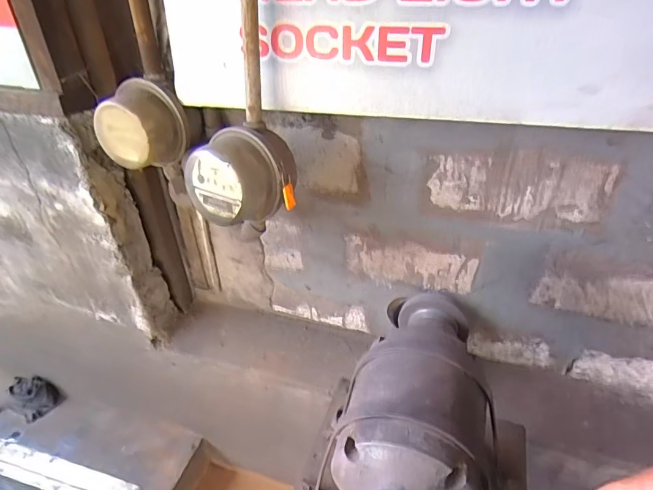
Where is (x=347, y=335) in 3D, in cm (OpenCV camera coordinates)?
(5.6, 23.9, 116.5)

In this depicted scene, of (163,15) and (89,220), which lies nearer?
(163,15)

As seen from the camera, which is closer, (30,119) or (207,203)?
(207,203)

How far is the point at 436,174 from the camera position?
0.882m

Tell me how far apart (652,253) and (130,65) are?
3.700ft

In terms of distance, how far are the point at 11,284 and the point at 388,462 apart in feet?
4.039

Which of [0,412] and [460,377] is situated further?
[0,412]

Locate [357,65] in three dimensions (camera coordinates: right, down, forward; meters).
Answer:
(0.052, -0.302, 0.741)

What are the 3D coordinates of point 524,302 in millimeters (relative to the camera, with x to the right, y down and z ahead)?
(439, 127, 979)

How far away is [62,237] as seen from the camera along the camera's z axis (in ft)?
3.398

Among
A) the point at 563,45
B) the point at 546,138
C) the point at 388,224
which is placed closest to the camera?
the point at 563,45

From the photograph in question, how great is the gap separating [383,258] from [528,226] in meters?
0.315

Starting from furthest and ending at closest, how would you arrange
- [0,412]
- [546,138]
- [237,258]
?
[0,412]
[237,258]
[546,138]

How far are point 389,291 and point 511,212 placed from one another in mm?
342

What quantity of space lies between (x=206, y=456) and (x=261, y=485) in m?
0.195

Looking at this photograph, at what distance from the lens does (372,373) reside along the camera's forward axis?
53.0 centimetres

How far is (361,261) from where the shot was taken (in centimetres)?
105.2

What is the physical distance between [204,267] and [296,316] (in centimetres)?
28.4

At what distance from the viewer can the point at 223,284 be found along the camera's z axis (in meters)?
1.204

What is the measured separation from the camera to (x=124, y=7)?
87.2cm

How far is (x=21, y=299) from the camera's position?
1247mm

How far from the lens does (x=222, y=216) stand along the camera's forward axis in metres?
0.763

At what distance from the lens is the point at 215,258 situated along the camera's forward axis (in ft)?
3.836
